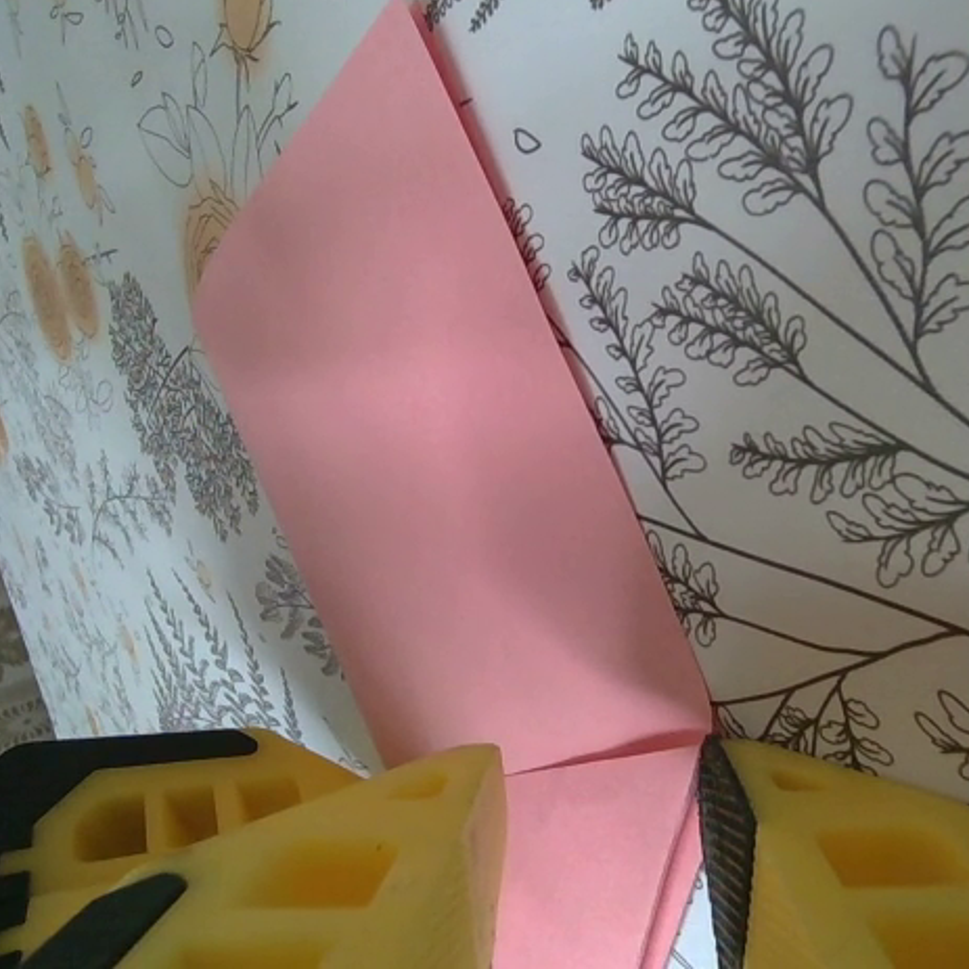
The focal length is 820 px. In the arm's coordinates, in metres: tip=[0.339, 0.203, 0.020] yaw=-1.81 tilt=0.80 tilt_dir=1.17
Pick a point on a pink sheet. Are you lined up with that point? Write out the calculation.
Pink sheet: pixel (438, 478)
Where the gripper would land if lowered vertically: (663, 741)
Offset right in the picture ≈ -0.042 m
Offset up in the picture ≈ 0.025 m
Picture right, in the arm's axes = (cos(yaw), sin(yaw)) = (cos(-1.81), sin(-1.81)) = (-0.237, -0.972)
Picture up, in the arm's axes = (-sin(yaw), cos(yaw)) = (0.972, -0.237)
Move = offset right × picture right + offset up × picture up = -0.042 × (-0.237, -0.972) + 0.025 × (0.972, -0.237) = (0.034, 0.035) m
Goal = tip + move = (0.339, 0.203) + (0.034, 0.035) = (0.373, 0.238) m
Length of the move = √(0.034² + 0.035²) = 0.049 m
Lined up (within 0.02 m)? 0.049 ≥ 0.02, so no
